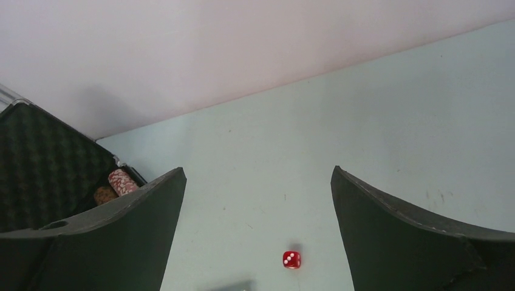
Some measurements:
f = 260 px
> By how much, and which way, is the red die off to the side of the gripper? Roughly is fine.
4cm to the right
